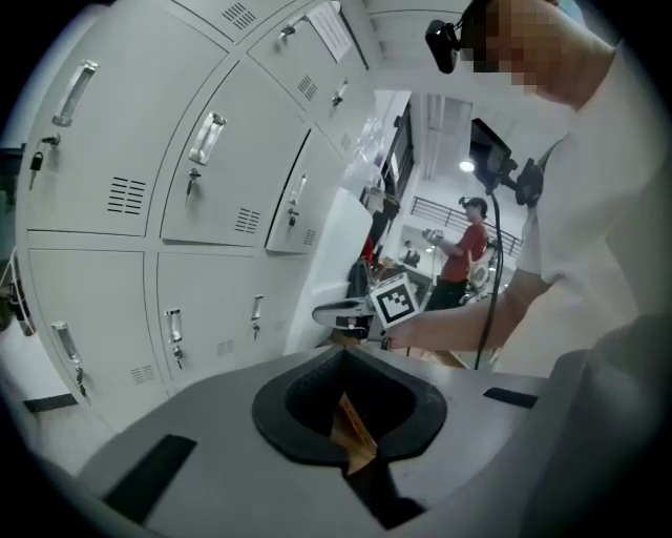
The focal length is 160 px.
what depth is pixel (469, 200) at
I need it in m. 1.17 m
What's the camera depth reading for pixel (330, 262), in m? 0.83 m
How long would a straight line from pixel (338, 247) to pixel (330, 262) be, in m? 0.09 m
In terms of distance to the camera, which is greater: pixel (246, 233) or pixel (462, 268)? pixel (462, 268)
Find the distance between pixel (338, 247) and the camera. I need it in m. 0.84 m
I'd like the distance from the camera to pixel (251, 165). I need it in m. 0.33 m
Pixel (453, 209): less than 10 m from camera? yes
For the log: distance between pixel (251, 165) and pixel (462, 268), in m? 1.52 m
